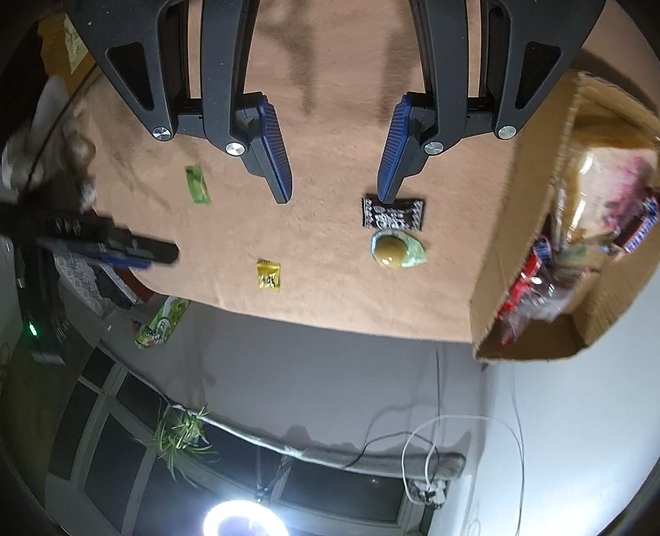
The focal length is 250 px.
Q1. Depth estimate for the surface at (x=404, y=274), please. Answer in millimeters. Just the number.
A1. 244

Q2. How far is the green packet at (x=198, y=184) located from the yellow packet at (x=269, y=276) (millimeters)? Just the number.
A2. 131

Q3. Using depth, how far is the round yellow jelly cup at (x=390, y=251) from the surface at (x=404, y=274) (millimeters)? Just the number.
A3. 44

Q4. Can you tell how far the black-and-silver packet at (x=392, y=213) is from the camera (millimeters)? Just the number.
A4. 191

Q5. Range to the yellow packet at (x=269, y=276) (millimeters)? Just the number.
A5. 287

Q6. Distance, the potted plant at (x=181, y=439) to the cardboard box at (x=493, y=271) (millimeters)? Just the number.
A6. 840

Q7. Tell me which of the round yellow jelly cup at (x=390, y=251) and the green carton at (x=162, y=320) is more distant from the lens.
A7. green carton

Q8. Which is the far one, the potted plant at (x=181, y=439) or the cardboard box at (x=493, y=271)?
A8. potted plant

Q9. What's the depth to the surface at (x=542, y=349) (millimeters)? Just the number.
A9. 198

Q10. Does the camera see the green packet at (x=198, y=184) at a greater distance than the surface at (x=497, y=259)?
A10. yep

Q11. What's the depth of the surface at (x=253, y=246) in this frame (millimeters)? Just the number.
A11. 271

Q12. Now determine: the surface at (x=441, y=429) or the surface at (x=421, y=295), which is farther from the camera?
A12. surface at (x=441, y=429)

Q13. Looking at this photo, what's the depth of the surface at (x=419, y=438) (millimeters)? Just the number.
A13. 506

